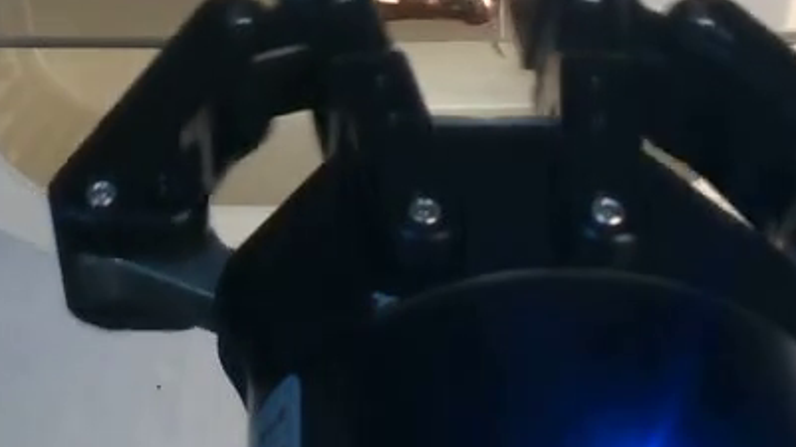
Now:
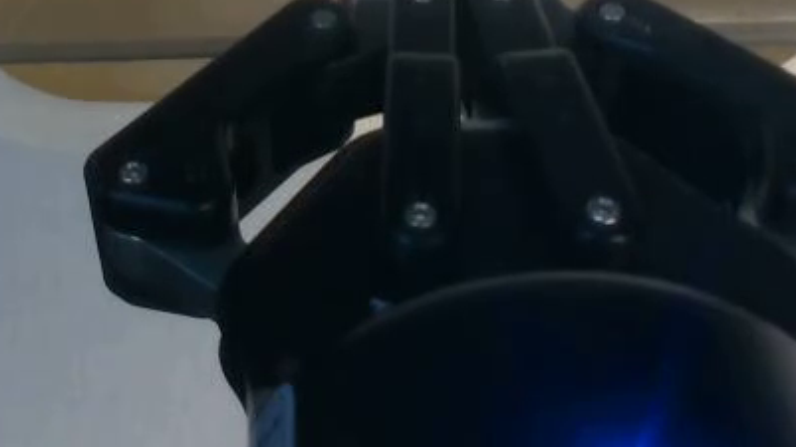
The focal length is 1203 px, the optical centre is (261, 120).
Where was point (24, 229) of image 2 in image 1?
[1, 365]
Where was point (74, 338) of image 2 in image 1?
out of view
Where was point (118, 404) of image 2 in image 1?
out of view
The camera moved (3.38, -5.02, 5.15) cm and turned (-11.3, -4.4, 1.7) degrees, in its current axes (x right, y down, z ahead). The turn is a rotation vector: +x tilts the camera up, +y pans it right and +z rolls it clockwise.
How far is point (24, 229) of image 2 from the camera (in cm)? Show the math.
Match in image 1: (1, 365)
Lens distortion: small
Corrected for the turn = (1, 365) rotated by (11.3, 4.4, -1.7) degrees = (105, 129)
Disparity in y = 129 − 229 = -100 px
Pixels from centre = 129 − 120 = 9 px
Depth = (focal length × move down − pixels from centre × move ahead) ÷ disparity = (1203 × (-5.02) − 9 × 5.15) ÷ (-100) = (-6039.06 − 46.35) ÷ (-100) = -6085.41 ÷ (-100) = 60.9 cm
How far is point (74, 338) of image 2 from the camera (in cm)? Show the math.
Match in image 1: out of view, so can't triangulate
Depth ≈ 62.4 cm
